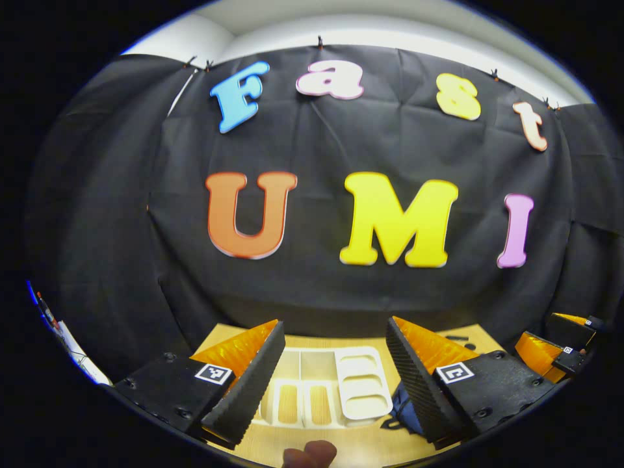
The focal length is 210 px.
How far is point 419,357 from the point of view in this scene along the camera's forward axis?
7.3 centimetres

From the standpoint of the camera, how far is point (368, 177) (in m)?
0.514

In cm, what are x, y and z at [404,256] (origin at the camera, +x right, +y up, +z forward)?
(26.2, -7.3, 54.0)

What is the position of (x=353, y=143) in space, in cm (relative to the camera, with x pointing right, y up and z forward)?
(10.9, 28.9, 51.8)

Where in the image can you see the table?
(363,446)

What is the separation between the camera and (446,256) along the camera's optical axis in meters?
0.525

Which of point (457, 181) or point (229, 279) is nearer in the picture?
point (457, 181)

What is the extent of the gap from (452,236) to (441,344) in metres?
0.556

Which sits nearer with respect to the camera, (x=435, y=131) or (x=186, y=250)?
(x=435, y=131)

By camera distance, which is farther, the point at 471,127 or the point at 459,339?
the point at 459,339

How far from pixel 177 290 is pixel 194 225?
0.318 metres

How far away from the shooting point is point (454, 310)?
1.843 feet

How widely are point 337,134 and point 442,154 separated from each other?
1.037ft

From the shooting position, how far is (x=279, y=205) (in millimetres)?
565

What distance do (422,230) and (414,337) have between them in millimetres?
499

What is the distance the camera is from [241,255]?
600 millimetres

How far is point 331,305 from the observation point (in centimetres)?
60.1

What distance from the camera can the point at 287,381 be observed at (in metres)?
0.387
